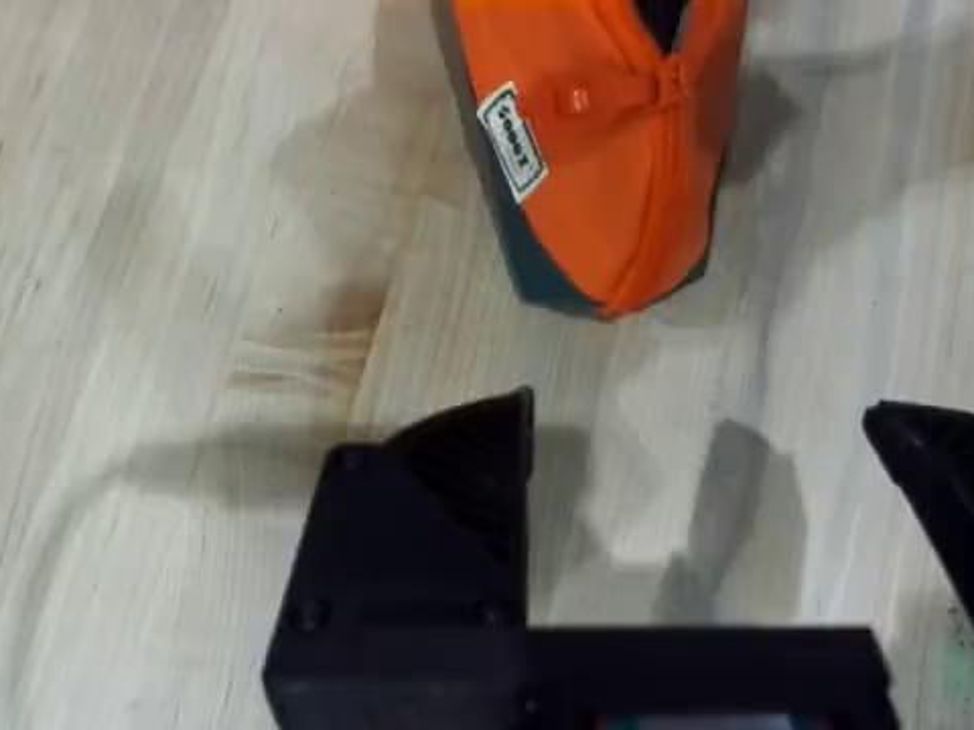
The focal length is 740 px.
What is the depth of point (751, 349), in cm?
30.9
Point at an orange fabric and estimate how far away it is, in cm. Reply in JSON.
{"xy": [625, 104], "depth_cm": 22.3}
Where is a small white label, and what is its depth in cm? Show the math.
Pixel: (512, 138)
Edges: (493, 94), (535, 189)
Span in pixels = √((535 − 493)² + (189 − 94)²) = 104 px
Real span ≈ 3.7 cm
Depth = focal length × real span / span in pixels = 740 × 3.7 / 104 = 26.3 cm
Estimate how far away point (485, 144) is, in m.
0.300
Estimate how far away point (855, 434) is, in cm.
31.1
